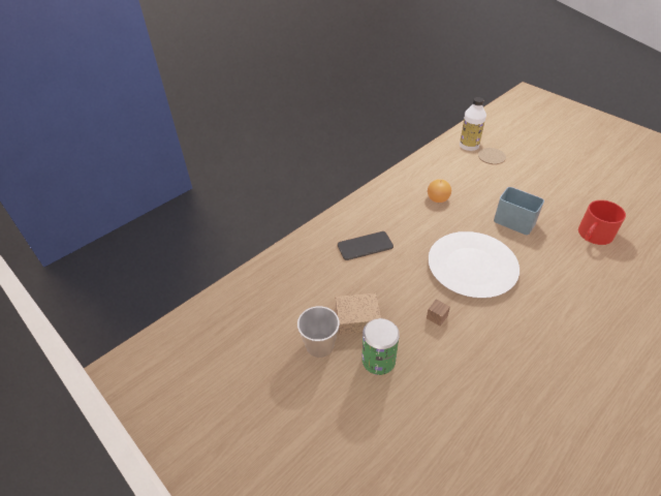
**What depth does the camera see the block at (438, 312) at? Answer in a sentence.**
The block at (438, 312) has a depth from the camera of 1.12 metres.

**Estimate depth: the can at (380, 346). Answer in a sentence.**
The distance between the lens and the can at (380, 346) is 0.98 metres.

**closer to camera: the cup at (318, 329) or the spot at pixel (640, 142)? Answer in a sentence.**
Of the cup at (318, 329) and the spot at pixel (640, 142), the lower depth value goes to the cup at (318, 329).

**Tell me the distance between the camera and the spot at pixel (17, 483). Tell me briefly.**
The spot at pixel (17, 483) sits 1.57 metres from the camera.

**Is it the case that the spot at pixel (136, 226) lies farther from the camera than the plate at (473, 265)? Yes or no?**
yes

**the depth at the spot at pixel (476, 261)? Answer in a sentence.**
Looking through the camera, the spot at pixel (476, 261) is about 1.27 metres away.

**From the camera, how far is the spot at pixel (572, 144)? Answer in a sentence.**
In this image, the depth of the spot at pixel (572, 144) is roughly 1.63 metres.

